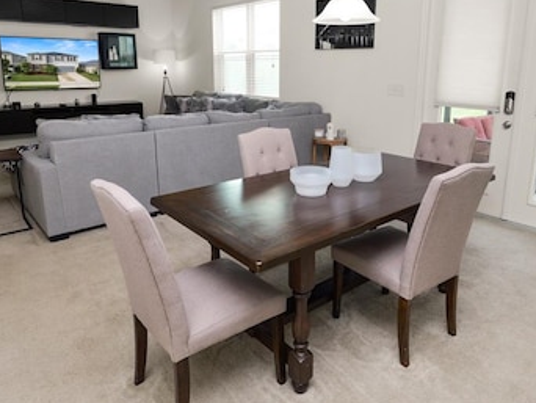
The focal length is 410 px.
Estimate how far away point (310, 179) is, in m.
1.997
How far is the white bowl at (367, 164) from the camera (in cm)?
225.4
